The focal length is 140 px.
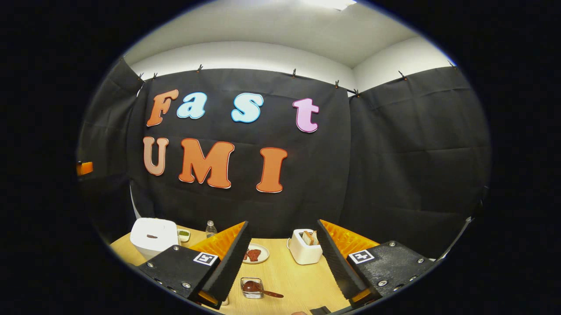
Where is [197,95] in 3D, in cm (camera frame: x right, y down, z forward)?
(-57.8, -50.7, 73.5)

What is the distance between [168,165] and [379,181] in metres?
1.358

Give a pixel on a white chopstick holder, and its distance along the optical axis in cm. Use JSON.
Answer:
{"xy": [306, 248], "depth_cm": 49.9}

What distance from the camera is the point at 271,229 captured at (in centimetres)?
85.0

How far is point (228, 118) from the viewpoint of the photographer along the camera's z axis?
784 millimetres

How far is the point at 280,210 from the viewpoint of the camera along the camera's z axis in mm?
860

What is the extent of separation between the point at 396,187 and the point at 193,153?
1216mm

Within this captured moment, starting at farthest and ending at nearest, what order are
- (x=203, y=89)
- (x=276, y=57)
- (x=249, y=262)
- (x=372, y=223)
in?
(x=276, y=57) > (x=203, y=89) > (x=372, y=223) > (x=249, y=262)

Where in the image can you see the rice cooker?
(153, 236)

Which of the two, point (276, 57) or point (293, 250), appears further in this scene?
point (276, 57)

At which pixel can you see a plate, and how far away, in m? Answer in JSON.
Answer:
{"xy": [264, 255], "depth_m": 0.577}

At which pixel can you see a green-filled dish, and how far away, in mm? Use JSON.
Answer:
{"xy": [183, 235], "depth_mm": 594}

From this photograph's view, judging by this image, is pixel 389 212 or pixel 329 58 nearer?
pixel 389 212

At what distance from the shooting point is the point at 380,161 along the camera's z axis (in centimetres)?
73.4

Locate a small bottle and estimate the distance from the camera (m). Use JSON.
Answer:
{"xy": [210, 229], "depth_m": 0.542}

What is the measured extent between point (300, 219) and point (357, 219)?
394mm

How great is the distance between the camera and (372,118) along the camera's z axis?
0.826 meters

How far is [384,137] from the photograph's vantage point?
72.6 centimetres

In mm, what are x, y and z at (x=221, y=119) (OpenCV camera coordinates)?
(-377, -285, 774)

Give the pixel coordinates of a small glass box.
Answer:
[253,287]

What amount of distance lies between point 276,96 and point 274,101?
5.3cm

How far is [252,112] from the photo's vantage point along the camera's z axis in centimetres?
81.4

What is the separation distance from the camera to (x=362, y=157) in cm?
87.0
